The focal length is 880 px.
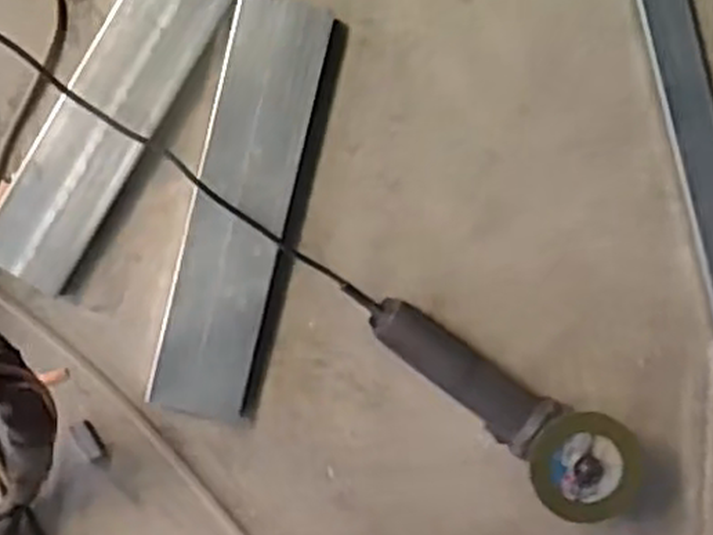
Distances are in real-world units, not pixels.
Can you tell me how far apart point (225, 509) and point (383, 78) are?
496 millimetres

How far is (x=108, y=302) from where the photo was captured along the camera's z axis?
923mm

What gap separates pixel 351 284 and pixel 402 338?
80mm

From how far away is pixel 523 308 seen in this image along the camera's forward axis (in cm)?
97.7

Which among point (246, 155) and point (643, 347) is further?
point (643, 347)

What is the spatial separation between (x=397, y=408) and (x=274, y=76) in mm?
380

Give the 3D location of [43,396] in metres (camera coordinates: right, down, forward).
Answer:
(-0.278, 0.114, 0.767)

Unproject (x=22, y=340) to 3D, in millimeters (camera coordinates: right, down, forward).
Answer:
(-353, 78, 912)

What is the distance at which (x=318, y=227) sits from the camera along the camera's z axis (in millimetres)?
943

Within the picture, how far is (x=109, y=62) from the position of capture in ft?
2.89

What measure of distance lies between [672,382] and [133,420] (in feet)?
1.93

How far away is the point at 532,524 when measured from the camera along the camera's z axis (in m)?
0.99

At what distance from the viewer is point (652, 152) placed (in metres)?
0.97

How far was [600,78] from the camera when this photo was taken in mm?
950

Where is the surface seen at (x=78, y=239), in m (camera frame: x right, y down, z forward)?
(-0.291, -0.029, 0.902)

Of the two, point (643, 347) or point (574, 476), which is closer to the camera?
point (574, 476)

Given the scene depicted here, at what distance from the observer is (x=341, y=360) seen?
37.65 inches

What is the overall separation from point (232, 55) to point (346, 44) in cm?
12.0

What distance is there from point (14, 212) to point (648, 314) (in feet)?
2.25

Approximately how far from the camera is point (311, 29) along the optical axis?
888 mm
